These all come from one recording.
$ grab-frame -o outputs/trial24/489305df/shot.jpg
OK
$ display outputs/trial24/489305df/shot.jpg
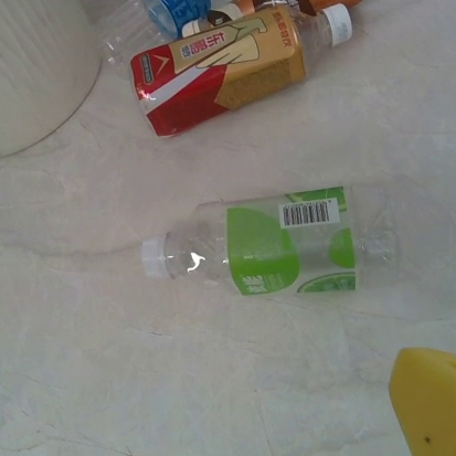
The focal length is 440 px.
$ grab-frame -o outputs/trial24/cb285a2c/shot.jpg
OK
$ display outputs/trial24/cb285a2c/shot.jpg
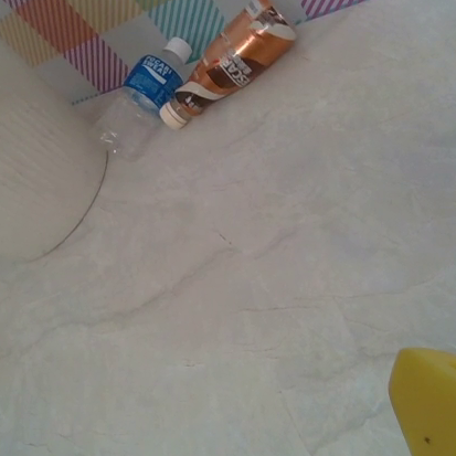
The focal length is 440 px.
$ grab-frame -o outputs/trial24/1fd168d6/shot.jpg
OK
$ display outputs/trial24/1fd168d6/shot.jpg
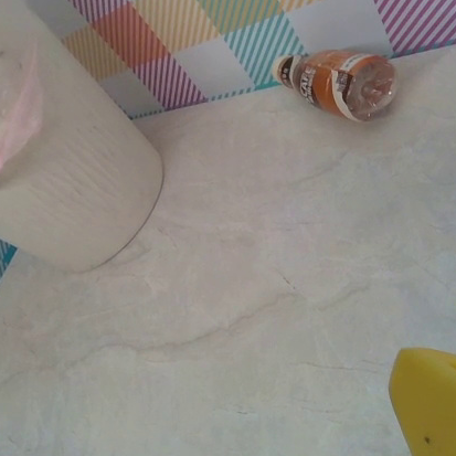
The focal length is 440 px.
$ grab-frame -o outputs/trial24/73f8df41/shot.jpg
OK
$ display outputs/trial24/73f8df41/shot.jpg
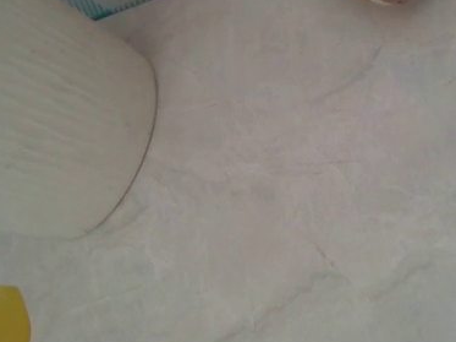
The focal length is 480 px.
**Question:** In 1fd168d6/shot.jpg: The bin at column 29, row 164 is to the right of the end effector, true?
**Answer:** No

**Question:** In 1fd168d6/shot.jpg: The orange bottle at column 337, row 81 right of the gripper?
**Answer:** Yes

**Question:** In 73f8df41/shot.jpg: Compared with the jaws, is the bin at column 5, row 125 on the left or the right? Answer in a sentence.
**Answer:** Measured against the claw, the bin at column 5, row 125 lies left.

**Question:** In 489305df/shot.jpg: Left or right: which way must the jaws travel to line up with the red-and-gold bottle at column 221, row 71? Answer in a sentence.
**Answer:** Relative to the end effector, the red-and-gold bottle at column 221, row 71 falls on the right.

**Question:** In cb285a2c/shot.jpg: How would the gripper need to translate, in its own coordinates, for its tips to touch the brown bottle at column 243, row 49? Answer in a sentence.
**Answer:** Using the gripper's own axes, the move from the fingertips to the brown bottle at column 243, row 49 is 7 cm to the right, 3 cm up and 39 cm forward.

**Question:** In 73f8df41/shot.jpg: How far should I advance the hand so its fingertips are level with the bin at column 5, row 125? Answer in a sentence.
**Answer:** The forward offset of the bin at column 5, row 125 from the gripper's fingertips along the approach axis is 24 cm.

